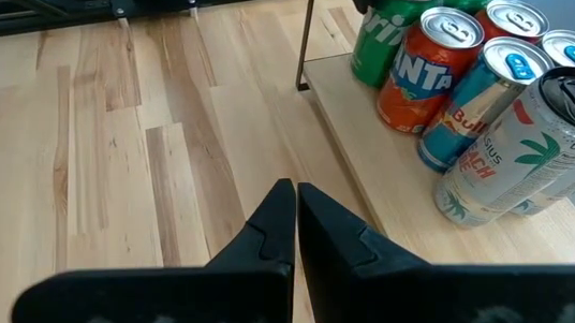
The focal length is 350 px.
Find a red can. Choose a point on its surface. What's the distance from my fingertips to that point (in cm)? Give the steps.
Where the fingertips would meet: pixel (304, 192), depth ≈ 10.9 cm
Red can: pixel (441, 44), depth ≈ 28.6 cm
Ahead = object depth − fingertip depth = 28.6 − 10.9 = 17.7 cm
Right of the fingertips ≈ 13.1 cm
Down from the fingertips ≈ -9.3 cm
Distance = √(ahead² + right² + down²) = √(17.7² + 13.1² + (-9.3)²) = 23.9 cm
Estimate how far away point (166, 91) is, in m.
0.46
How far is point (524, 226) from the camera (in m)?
0.33
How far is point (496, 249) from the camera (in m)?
0.32
